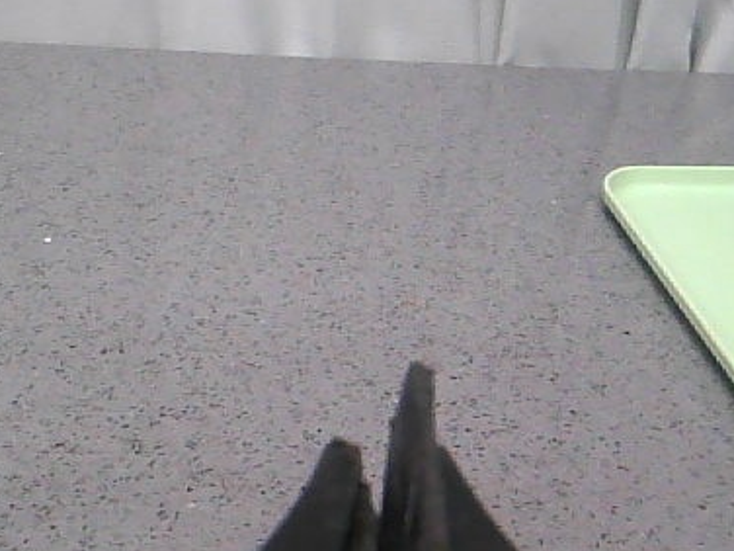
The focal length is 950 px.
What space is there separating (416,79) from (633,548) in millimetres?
448

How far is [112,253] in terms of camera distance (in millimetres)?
473

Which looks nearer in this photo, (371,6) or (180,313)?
(180,313)

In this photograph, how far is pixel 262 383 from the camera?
1.299 ft

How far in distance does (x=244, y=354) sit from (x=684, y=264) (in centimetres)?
23.7

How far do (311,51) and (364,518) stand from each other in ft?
2.140

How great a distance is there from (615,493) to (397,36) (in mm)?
463

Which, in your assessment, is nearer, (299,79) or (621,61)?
(299,79)

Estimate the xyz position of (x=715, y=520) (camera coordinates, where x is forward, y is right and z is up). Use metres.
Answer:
(0.348, 0.128, -0.090)

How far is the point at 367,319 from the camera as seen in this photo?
0.440m

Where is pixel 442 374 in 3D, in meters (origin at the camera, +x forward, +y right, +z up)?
(0.409, 0.032, -0.042)

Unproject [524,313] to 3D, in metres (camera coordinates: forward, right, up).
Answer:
(0.453, 0.075, -0.018)

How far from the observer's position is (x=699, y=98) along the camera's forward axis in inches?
28.13

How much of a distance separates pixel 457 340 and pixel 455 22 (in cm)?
37.2

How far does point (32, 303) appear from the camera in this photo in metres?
0.433

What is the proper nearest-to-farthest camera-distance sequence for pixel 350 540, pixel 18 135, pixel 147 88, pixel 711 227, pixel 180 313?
pixel 350 540
pixel 180 313
pixel 711 227
pixel 18 135
pixel 147 88

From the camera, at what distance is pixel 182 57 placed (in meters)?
0.705

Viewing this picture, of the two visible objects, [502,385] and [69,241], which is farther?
[69,241]

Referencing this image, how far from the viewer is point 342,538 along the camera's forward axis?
95 millimetres

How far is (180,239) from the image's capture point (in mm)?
489

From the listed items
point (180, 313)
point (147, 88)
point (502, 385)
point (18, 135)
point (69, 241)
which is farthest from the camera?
point (147, 88)

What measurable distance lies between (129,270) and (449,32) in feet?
1.219

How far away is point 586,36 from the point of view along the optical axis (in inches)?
29.27
